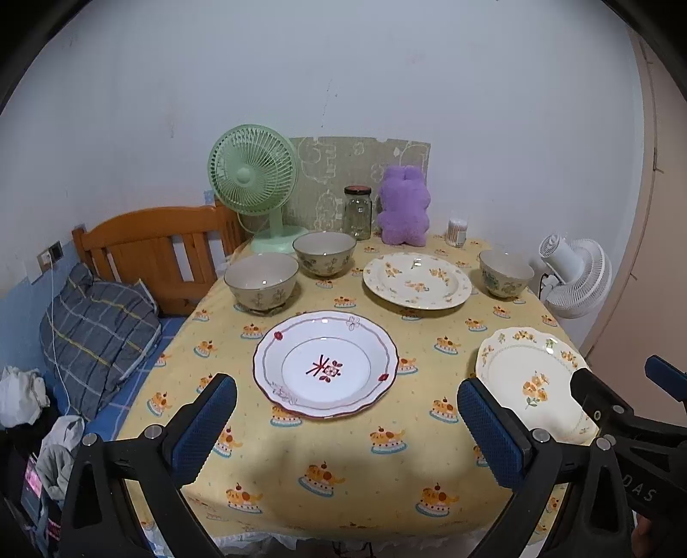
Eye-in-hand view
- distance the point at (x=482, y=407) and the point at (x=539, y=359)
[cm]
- 34.8 cm
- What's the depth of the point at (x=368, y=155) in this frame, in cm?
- 65.7 cm
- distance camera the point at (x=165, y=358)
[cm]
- 33.3 cm
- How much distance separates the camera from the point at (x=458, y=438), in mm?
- 247 mm
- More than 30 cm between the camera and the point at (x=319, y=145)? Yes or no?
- yes
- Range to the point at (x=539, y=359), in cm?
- 32.3 cm
